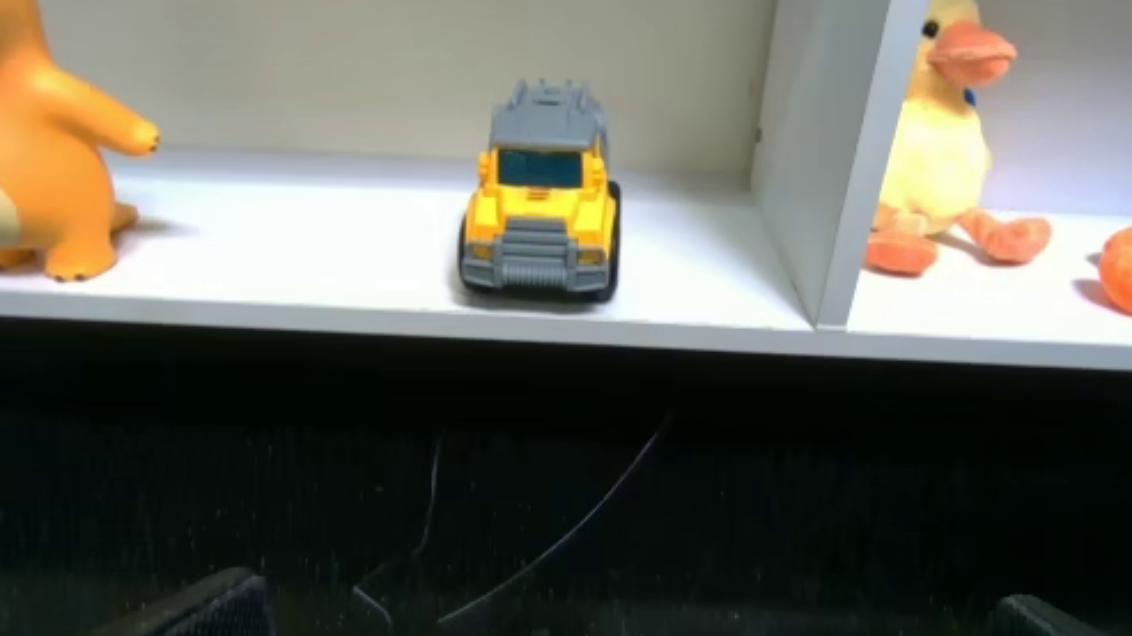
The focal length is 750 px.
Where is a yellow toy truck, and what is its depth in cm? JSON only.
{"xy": [540, 228], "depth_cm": 26.9}
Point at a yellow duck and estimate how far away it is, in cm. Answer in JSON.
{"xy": [963, 56], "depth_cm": 32.0}
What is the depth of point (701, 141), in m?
0.439
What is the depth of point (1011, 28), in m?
0.366
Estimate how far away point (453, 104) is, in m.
0.433
